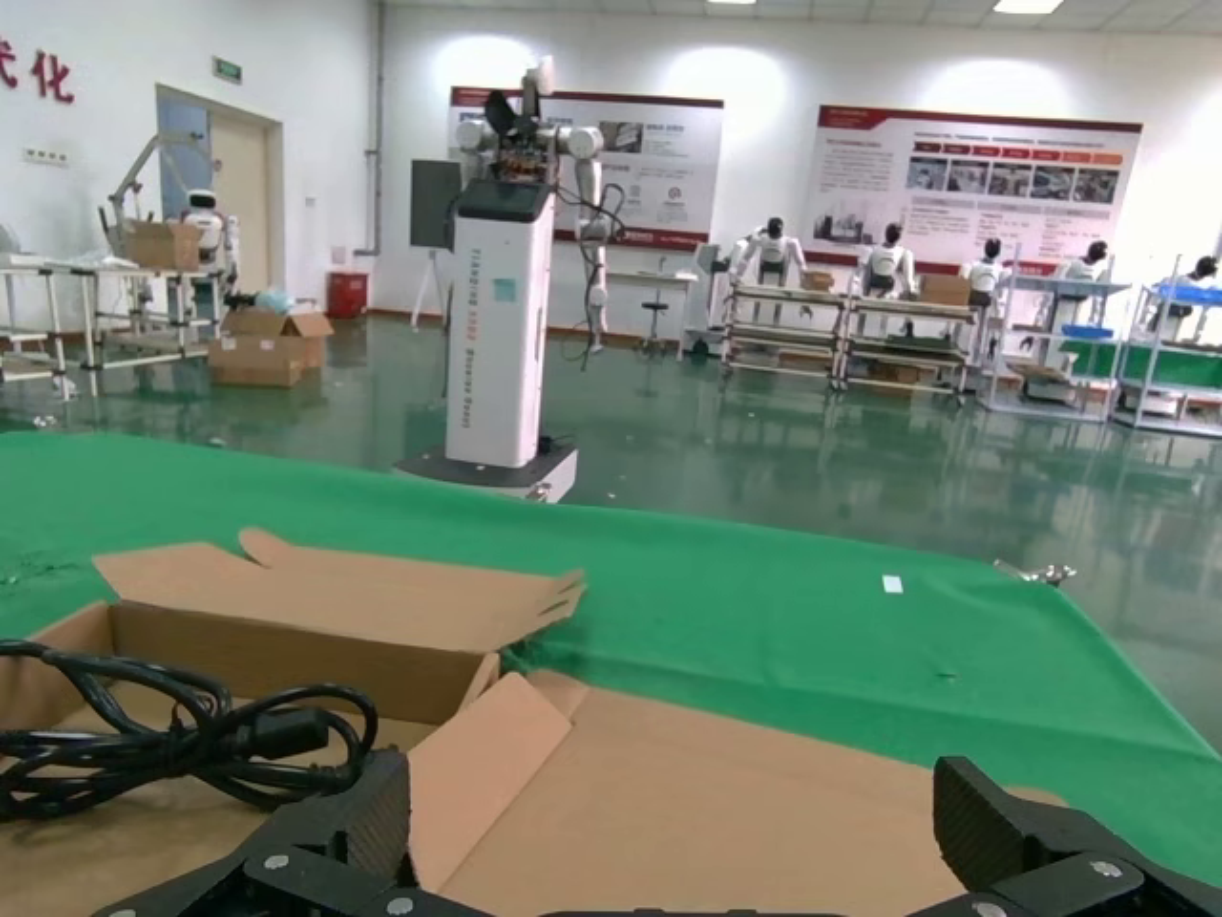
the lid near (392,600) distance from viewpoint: 0.5 meters
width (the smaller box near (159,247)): 0.3 meters
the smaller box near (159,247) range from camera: 4.7 meters
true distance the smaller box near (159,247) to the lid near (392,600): 5.2 meters
